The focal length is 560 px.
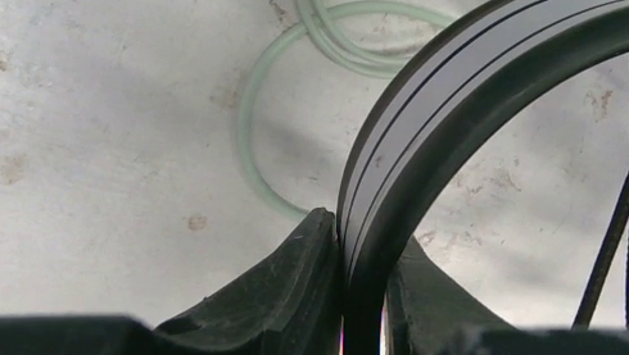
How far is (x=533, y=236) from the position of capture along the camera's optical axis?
0.270 metres

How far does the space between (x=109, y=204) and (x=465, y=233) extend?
0.151m

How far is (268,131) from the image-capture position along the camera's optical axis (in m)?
0.196

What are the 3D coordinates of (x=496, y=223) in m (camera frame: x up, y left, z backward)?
(-0.022, -0.087, -0.257)

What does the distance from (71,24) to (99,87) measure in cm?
1.9

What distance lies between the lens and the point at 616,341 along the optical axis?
1.25 inches

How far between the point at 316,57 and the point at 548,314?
8.34 inches

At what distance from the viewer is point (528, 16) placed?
10.5cm

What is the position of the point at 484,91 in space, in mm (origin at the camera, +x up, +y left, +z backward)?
(15, -29, -92)

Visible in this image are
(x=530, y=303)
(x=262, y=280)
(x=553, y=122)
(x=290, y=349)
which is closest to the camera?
(x=290, y=349)

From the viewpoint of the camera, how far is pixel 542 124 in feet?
0.787

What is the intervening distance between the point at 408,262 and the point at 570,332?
0.229 ft

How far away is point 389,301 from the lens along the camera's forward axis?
87 millimetres

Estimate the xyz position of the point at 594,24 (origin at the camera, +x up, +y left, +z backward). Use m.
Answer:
(0.026, -0.048, -0.089)

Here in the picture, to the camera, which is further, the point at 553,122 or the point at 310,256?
the point at 553,122

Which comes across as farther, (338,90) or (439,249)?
(439,249)

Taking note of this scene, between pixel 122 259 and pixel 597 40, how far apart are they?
0.166 metres

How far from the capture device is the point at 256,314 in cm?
8.1

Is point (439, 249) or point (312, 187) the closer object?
point (312, 187)

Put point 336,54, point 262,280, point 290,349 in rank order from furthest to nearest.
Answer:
point 336,54 → point 262,280 → point 290,349

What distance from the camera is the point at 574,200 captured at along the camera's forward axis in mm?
270

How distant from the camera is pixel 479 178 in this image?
24.0cm

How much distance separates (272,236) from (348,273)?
0.109m
